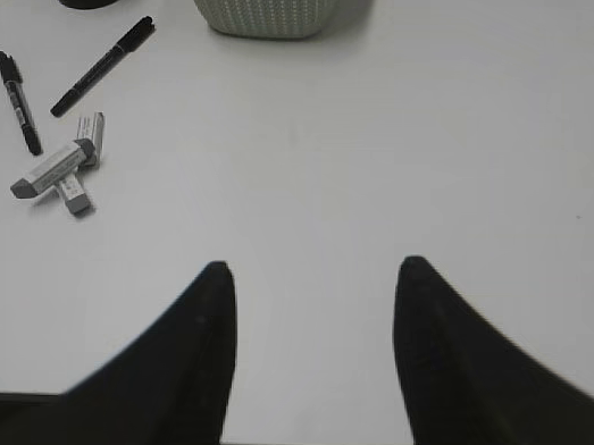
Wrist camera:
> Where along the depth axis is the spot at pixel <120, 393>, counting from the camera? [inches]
3.0
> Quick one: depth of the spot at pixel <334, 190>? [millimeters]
423
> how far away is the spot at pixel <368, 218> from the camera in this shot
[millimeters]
406
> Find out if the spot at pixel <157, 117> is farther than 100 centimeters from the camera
No
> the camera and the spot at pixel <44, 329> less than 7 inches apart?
No
